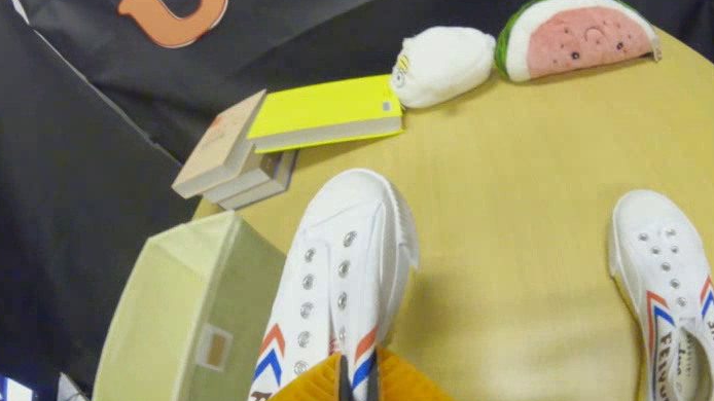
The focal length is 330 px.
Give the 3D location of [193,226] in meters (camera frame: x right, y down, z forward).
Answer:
(-0.187, 0.033, 0.347)

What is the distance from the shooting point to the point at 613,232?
0.231m

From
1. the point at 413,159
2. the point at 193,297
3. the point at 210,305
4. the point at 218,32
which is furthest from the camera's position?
the point at 218,32

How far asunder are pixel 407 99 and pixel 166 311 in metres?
0.522

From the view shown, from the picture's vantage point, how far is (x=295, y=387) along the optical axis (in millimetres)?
104

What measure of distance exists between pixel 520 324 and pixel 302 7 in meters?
0.809

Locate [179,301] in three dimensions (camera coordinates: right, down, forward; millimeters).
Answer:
(-239, 153, 379)

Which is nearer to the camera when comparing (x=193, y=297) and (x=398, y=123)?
(x=193, y=297)

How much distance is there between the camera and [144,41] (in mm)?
684

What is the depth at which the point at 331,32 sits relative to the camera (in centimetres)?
69.8

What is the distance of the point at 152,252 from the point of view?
0.374 m

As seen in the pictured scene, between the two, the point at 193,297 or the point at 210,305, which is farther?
the point at 193,297

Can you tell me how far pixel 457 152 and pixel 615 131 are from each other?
22.8cm

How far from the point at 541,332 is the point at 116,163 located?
44.65 inches

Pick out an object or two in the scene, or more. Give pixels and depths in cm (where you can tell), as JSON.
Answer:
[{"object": "beige fabric storage box", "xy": [185, 332]}, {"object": "watermelon plush", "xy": [578, 33], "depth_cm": 34.4}, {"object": "white sneaker", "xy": [343, 263]}, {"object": "yellow book", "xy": [330, 111], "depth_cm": 54.6}, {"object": "white plush", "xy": [443, 65], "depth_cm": 46.7}, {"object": "yellow table", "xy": [513, 176], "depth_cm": 36.2}]

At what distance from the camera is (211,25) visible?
67.3cm

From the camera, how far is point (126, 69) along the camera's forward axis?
0.743 m

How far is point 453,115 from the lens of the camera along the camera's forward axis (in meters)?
0.501
